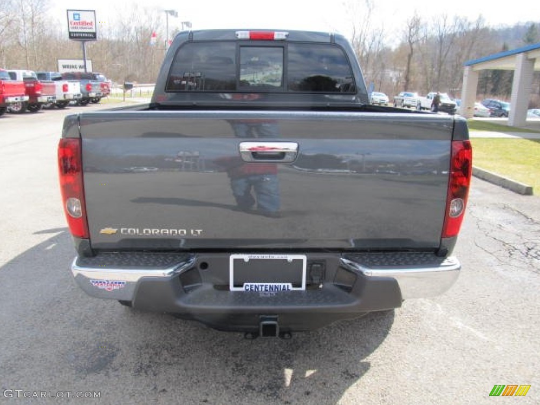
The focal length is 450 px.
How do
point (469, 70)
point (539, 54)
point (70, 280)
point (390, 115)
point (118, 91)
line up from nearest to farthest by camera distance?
point (390, 115), point (70, 280), point (539, 54), point (469, 70), point (118, 91)

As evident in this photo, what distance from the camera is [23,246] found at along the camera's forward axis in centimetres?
515

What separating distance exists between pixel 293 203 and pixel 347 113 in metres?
0.58

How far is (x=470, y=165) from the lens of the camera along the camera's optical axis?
251cm

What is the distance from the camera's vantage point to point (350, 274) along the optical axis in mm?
2522

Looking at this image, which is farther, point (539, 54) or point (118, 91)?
point (118, 91)

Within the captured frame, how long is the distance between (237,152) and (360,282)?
0.97 m

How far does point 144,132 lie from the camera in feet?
7.75

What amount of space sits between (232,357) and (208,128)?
63.9 inches

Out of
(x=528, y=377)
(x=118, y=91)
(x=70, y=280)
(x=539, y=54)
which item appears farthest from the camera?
(x=118, y=91)

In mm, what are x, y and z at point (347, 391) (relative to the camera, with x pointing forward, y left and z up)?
(2729, -471, -1152)

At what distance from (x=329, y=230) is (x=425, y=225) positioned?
0.55 meters

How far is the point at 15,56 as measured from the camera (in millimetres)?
58015

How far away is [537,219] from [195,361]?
19.2ft

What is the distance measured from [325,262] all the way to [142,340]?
1.58 metres

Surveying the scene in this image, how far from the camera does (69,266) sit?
4.59m

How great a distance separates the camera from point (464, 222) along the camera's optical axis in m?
6.46

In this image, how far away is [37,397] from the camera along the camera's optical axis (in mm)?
2635

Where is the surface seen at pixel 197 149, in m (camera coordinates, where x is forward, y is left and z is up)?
(2.38, 0.39, 0.28)

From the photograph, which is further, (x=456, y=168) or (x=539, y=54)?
(x=539, y=54)

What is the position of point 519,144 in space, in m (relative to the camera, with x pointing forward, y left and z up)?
(15.99, -8.87, 2.07)

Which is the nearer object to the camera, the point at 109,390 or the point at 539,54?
the point at 109,390

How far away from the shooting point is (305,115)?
235cm
